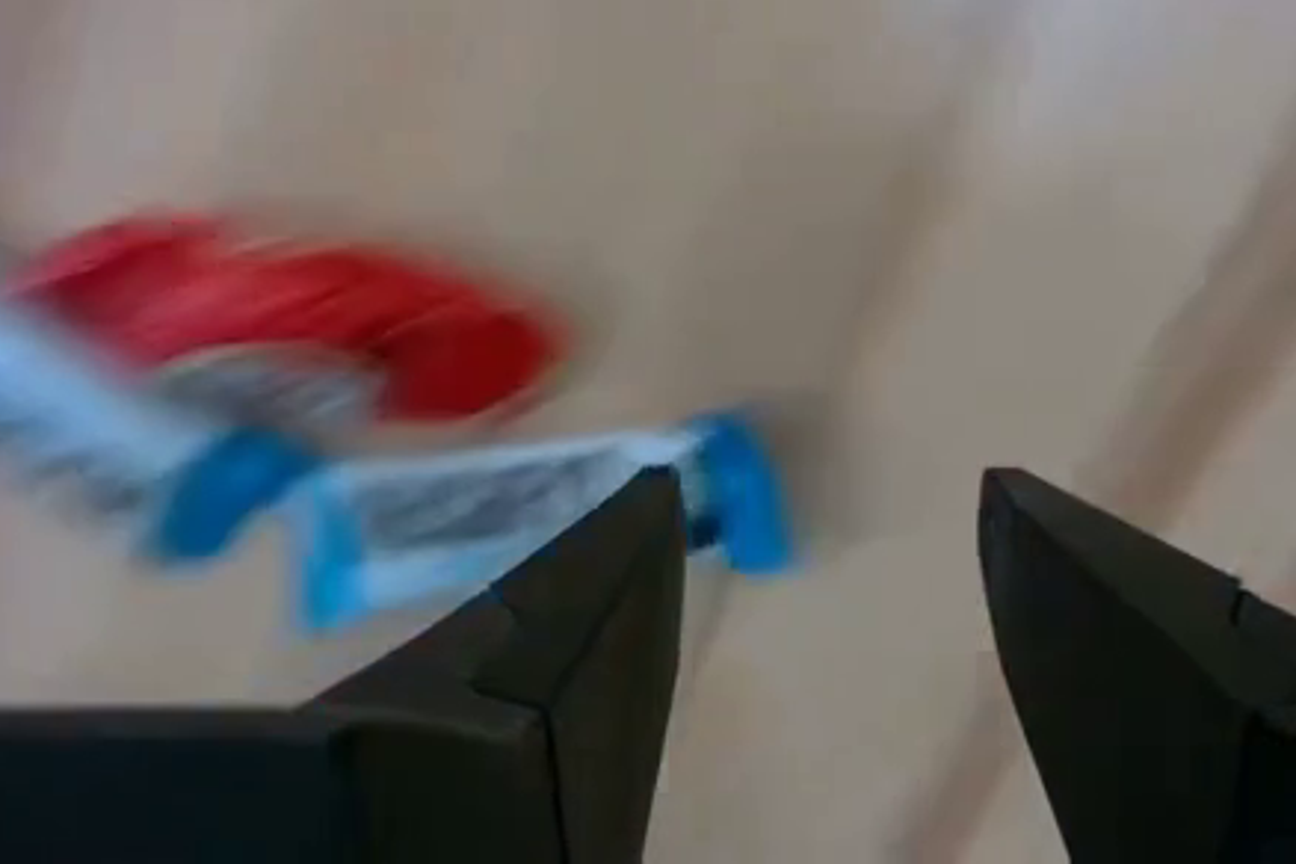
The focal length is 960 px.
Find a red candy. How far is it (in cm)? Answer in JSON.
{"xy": [282, 329], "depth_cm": 15.8}
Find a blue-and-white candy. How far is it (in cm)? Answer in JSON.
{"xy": [534, 504], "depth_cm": 17.3}
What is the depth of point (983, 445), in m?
0.178
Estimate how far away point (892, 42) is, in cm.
15.8
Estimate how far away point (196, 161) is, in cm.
16.4
